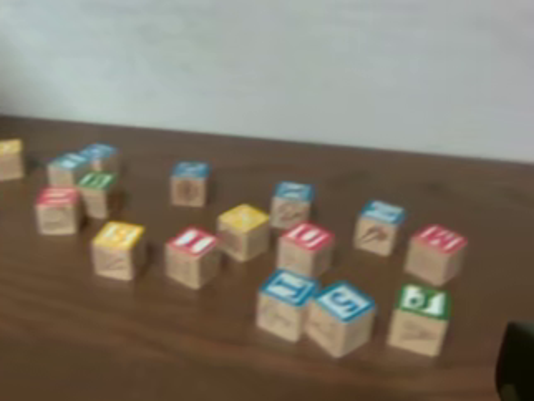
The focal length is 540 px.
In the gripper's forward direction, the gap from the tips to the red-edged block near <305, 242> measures 27.2 cm.
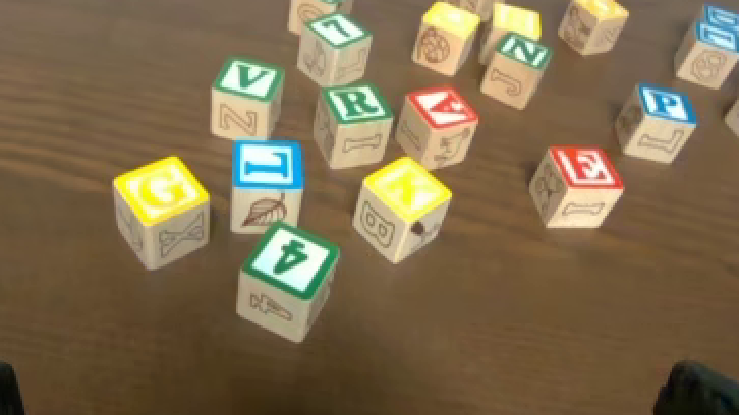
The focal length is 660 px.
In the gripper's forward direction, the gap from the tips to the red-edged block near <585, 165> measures 22.1 cm.
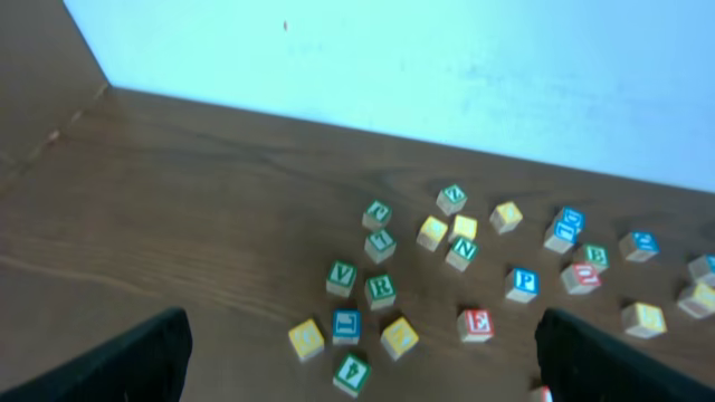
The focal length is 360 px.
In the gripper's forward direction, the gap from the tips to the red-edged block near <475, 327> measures 24.2 cm.
